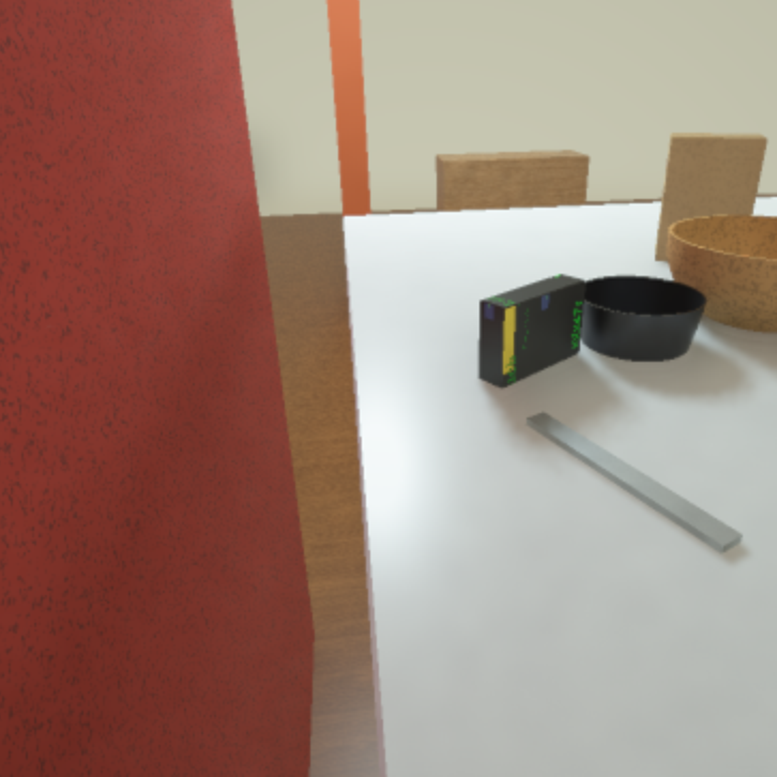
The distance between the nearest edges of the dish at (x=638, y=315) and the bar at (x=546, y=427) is 99 millimeters.
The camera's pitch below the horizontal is 27 deg.
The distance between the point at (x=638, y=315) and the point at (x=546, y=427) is 117 millimeters.
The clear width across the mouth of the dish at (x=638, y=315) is 87 millimeters.
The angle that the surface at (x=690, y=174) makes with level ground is 90 deg.
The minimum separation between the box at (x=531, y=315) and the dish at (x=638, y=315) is 6 millimeters.
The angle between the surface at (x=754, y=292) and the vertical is 16 deg.
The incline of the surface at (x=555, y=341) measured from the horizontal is 90 deg.
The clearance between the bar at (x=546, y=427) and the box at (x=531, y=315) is 41 millimeters.
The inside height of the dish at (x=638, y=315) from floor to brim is 28 millimeters.
